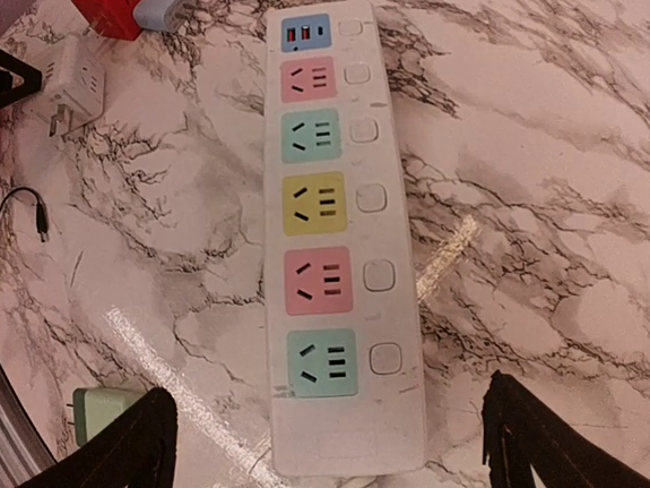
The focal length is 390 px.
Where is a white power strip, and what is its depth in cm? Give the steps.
Pixel: (344, 323)
Edges: (266, 243), (408, 235)
Size in the image = √((408 - 266)² + (243 - 235)²) = 142 px
True size ≈ 7.5 cm
Distance = focal length · true size / size in the image = 390 · 7.5 / 142 = 20.6 cm
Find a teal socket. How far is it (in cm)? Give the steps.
Pixel: (323, 354)
Edges: (289, 365), (357, 362)
Size in the image = √((357 - 289)² + (365 - 362)²) = 68 px
True size ≈ 3.4 cm
Distance = focal length · true size / size in the image = 390 · 3.4 / 68 = 19.5 cm
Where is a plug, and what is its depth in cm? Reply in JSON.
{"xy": [70, 102], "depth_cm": 25.7}
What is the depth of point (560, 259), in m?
0.21
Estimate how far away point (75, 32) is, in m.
0.34
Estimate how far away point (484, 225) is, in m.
0.22
